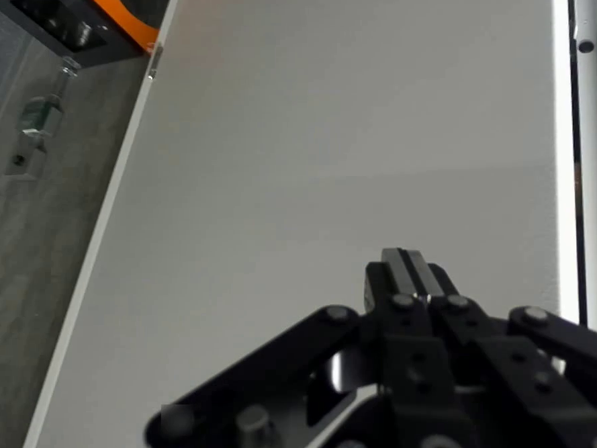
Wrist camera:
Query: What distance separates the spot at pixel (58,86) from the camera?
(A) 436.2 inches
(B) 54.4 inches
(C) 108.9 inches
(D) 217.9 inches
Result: B
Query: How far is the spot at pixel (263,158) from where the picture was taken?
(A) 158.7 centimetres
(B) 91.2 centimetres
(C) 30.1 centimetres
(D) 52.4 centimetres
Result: D
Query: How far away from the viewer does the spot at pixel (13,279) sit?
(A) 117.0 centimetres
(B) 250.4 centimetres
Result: A
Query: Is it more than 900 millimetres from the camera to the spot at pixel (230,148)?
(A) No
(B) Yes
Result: A
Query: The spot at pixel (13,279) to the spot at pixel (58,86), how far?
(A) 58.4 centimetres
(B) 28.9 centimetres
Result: A
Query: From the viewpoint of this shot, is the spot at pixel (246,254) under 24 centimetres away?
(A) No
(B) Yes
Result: A
